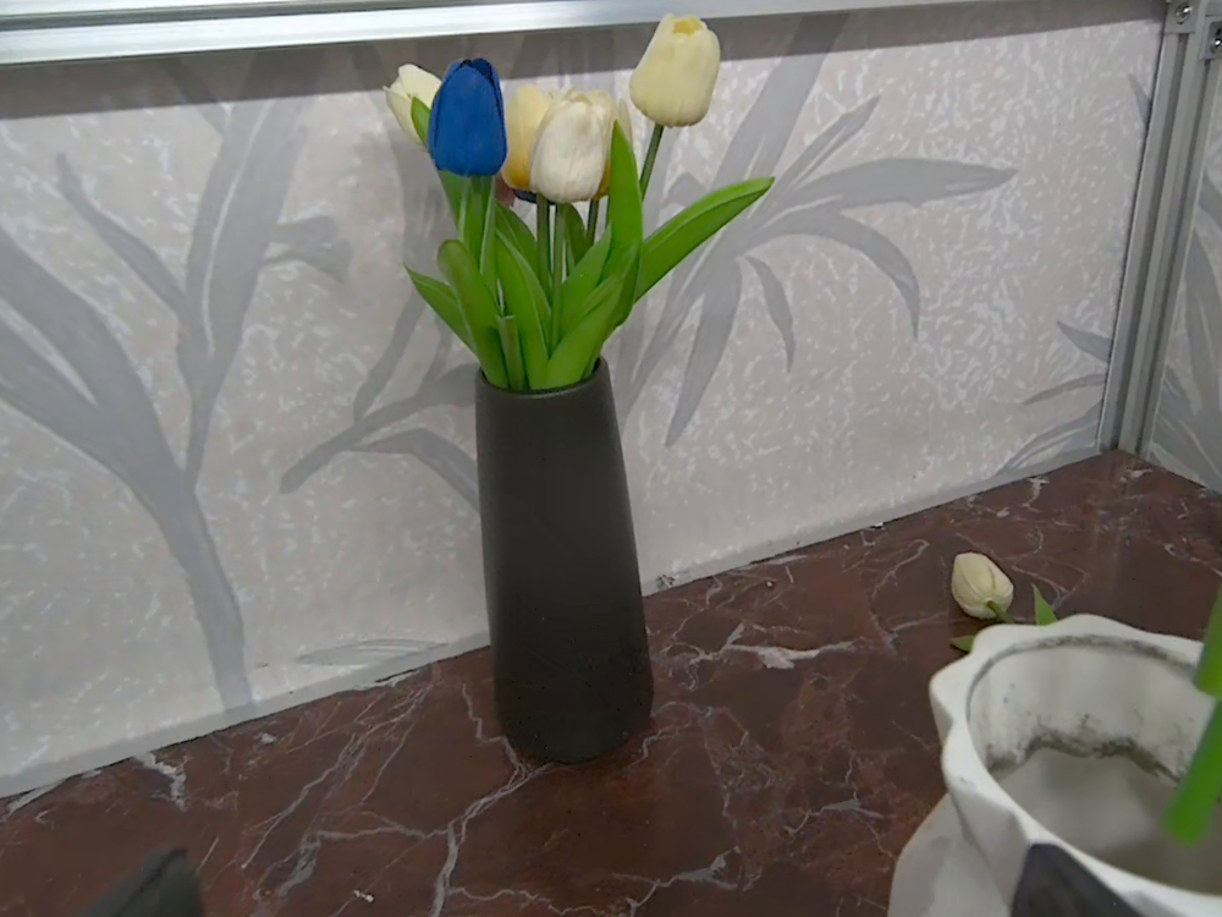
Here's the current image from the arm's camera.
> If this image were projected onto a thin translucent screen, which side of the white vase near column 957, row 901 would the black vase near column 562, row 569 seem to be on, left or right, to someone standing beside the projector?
Left.
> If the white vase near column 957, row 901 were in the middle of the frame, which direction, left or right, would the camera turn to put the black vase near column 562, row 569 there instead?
Left.
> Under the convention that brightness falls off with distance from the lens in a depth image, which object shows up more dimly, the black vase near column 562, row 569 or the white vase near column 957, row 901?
The black vase.
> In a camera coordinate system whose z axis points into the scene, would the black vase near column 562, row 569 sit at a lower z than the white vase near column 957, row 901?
No.
